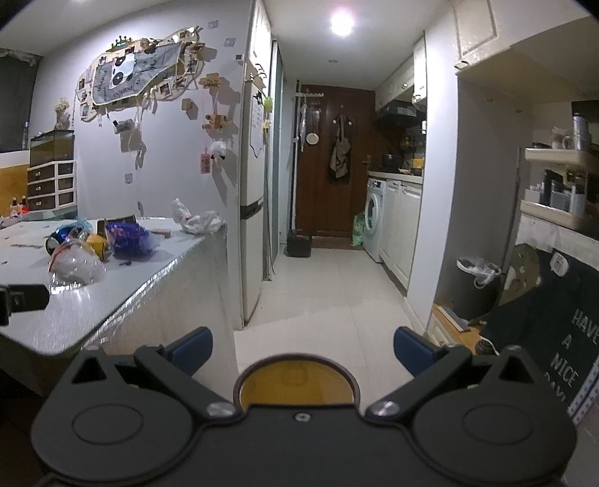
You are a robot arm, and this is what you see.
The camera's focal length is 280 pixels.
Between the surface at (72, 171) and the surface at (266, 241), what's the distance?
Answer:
1.49 metres
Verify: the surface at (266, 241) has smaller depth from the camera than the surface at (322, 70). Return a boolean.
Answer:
true
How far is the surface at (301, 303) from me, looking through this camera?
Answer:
1.89 metres
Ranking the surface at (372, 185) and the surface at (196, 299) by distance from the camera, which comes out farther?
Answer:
the surface at (372, 185)
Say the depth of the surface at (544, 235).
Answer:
0.68 metres
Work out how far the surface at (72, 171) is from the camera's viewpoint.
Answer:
1.29 metres
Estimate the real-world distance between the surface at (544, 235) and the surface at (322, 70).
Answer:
2.59 metres
